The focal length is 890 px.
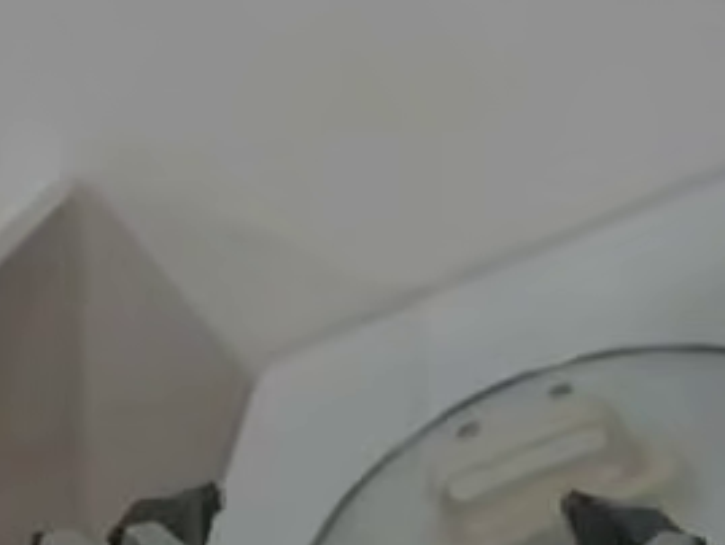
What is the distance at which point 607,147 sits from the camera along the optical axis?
0.629 m

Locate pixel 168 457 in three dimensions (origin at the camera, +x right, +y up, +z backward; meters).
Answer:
(-0.169, -0.161, -0.771)

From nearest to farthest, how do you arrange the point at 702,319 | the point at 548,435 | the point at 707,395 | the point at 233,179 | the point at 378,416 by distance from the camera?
the point at 548,435
the point at 707,395
the point at 702,319
the point at 378,416
the point at 233,179

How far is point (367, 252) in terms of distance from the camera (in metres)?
0.679

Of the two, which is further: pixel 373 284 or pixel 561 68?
pixel 373 284

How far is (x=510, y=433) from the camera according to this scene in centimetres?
38.4

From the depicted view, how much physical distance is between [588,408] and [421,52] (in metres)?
0.322

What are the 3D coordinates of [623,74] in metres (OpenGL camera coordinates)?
(0.179, 0.135, -0.609)

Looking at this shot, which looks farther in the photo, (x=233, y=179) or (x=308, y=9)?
(x=233, y=179)

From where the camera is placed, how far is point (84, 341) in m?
0.731

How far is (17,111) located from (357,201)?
263mm

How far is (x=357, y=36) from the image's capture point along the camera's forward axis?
617mm

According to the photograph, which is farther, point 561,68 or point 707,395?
point 561,68

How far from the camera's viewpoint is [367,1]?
60.7cm

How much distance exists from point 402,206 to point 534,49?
0.477 ft

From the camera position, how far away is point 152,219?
68.6 centimetres

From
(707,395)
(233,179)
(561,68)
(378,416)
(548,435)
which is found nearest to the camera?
(548,435)

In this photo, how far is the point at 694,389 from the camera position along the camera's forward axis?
0.447 metres

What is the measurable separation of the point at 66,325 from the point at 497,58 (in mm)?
401

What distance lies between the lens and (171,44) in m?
0.632

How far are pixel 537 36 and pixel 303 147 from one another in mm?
182

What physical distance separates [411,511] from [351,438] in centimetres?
10.3

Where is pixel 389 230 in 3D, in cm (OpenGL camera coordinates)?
(2.0, 3.1, -67.0)
